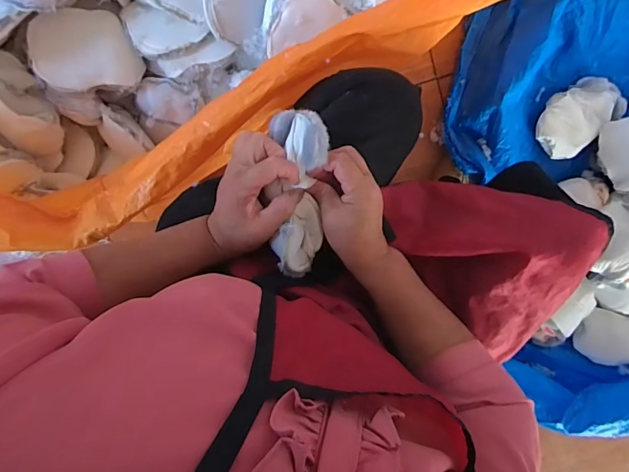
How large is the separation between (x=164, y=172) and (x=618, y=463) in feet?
4.089

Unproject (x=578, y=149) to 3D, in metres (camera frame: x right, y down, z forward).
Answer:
(0.553, -0.180, 0.889)

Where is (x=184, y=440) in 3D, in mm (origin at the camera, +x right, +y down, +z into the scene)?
(-66, 104, 215)

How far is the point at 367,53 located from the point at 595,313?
31.02 inches

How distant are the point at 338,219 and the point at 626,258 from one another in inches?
29.14

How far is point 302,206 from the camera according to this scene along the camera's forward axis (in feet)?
1.483

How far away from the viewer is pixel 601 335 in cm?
95.7

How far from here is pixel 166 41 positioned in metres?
0.769

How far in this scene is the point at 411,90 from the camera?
0.502 metres

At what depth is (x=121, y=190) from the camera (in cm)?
65.4

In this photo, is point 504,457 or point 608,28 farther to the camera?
point 608,28

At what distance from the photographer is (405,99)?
0.502m

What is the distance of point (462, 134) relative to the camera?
895 mm

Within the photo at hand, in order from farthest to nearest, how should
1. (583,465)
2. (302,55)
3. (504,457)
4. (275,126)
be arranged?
1. (583,465)
2. (302,55)
3. (275,126)
4. (504,457)

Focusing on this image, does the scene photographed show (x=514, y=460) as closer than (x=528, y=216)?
Yes

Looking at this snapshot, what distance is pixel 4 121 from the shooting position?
2.329ft

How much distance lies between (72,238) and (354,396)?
20.84 inches

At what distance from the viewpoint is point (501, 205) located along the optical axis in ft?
1.696

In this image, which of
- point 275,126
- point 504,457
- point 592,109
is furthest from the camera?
point 592,109

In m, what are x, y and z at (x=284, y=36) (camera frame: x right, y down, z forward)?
(-0.051, -0.333, 0.709)

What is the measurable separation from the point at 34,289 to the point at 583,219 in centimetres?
57.5

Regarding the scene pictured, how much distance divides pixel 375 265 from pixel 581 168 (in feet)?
2.432
